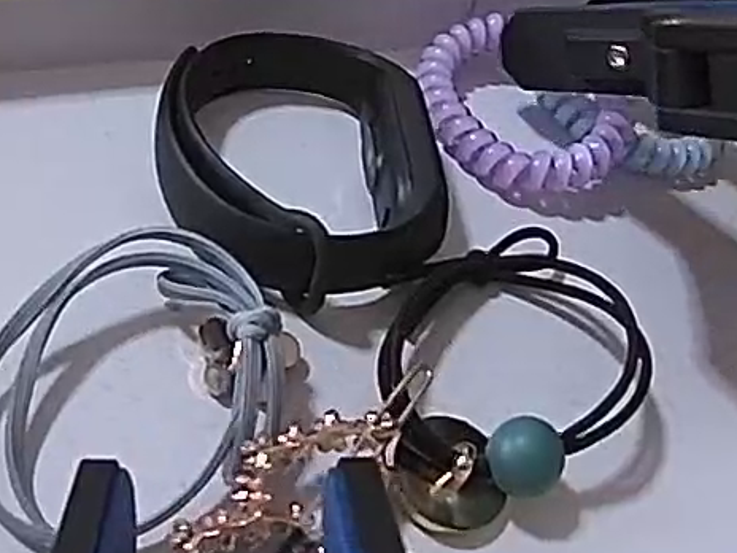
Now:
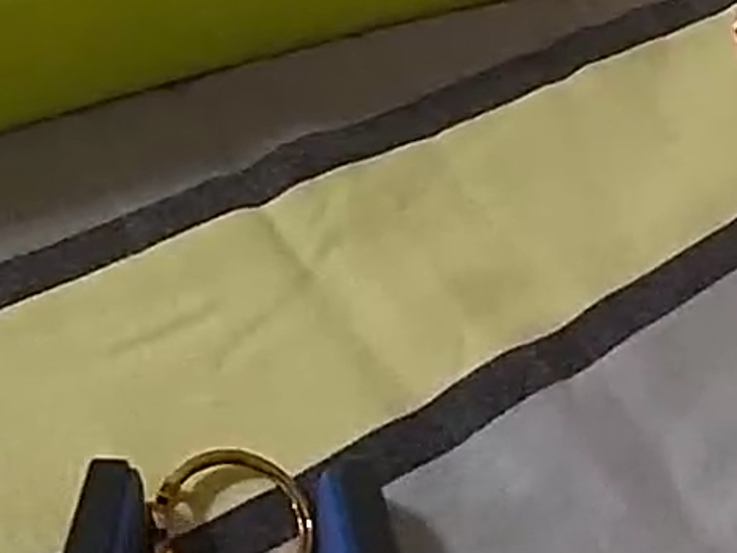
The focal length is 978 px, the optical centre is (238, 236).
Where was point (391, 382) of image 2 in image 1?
out of view
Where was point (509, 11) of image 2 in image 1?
out of view
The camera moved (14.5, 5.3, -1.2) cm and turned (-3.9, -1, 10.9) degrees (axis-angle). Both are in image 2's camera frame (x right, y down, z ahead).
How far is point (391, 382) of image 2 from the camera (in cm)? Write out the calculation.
Match in image 1: out of view, so can't triangulate
Depth by eye ~ 14.0 cm
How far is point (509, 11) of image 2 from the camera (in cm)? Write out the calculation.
Match in image 1: out of view, so can't triangulate
Depth by eye ~ 19.3 cm
